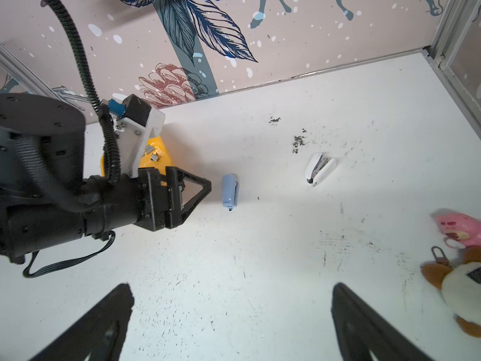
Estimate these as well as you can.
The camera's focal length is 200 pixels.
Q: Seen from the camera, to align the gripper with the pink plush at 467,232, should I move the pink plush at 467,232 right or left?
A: Left.
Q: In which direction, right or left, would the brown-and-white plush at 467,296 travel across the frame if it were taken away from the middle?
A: Right.
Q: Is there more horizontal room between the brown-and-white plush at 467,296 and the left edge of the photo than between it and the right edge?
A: Yes.
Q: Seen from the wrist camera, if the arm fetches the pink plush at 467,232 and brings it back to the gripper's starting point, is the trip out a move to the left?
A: No.
